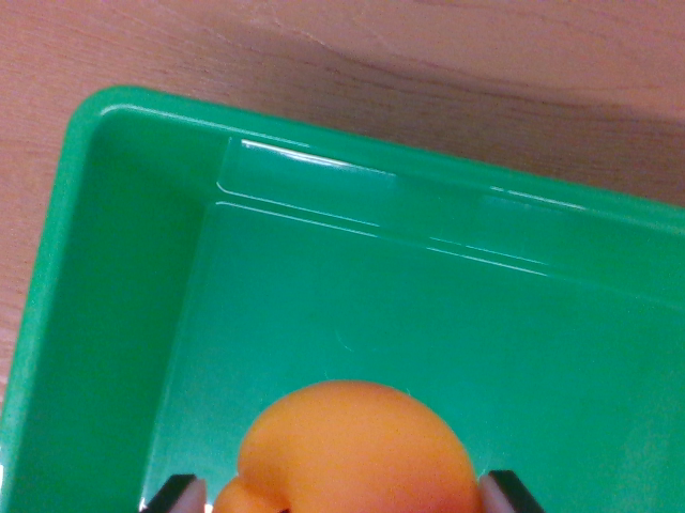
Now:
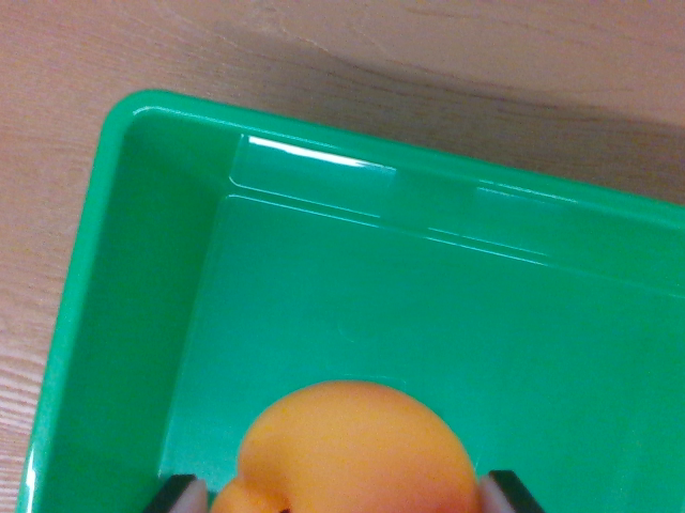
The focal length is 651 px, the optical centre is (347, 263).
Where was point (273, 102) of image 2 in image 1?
[265, 100]
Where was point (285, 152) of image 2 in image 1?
[277, 155]
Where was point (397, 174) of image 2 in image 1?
[397, 180]
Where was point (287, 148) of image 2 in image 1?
[278, 151]
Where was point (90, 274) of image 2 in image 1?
[53, 295]
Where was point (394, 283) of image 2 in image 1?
[397, 299]
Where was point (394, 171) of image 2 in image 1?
[394, 177]
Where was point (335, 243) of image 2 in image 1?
[333, 254]
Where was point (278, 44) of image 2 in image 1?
[271, 37]
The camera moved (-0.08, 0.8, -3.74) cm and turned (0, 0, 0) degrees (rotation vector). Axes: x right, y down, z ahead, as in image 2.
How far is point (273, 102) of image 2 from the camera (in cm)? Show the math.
Match in image 1: (265, 100)
Lens distortion: small
Without the rotation = (265, 100) rotated by (0, 0, 0) degrees = (265, 100)
Shift in x = 265 - 273 = -8 px, too small to triangulate
Depth by eye ~ 43.9 cm
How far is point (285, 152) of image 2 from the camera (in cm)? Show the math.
Match in image 1: (277, 155)
Lens distortion: small
Without the rotation = (277, 155) rotated by (0, 0, 0) degrees = (277, 155)
Shift in x = 277 - 285 = -8 px, too small to triangulate
Depth by eye ~ 33.4 cm
